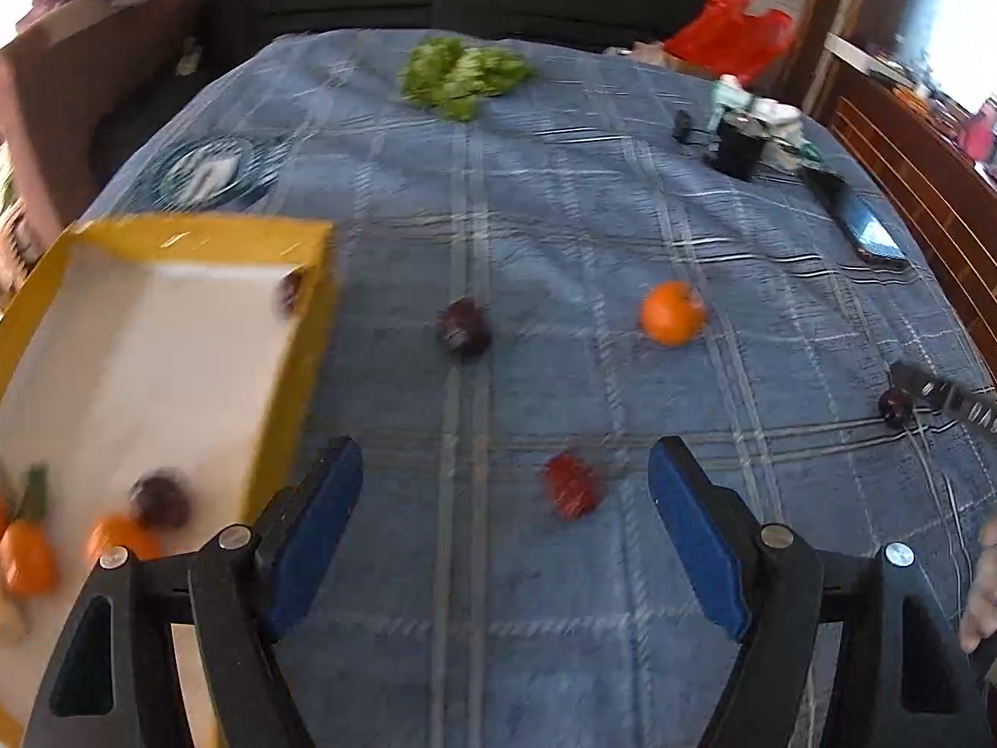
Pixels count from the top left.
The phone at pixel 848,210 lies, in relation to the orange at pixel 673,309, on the right side of it in the image.
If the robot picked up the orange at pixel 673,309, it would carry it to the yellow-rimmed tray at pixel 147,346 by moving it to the left in the frame.
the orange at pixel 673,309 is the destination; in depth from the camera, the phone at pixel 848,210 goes closer
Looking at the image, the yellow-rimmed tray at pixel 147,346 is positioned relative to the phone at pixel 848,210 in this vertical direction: down.
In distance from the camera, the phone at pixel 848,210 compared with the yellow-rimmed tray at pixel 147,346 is farther.
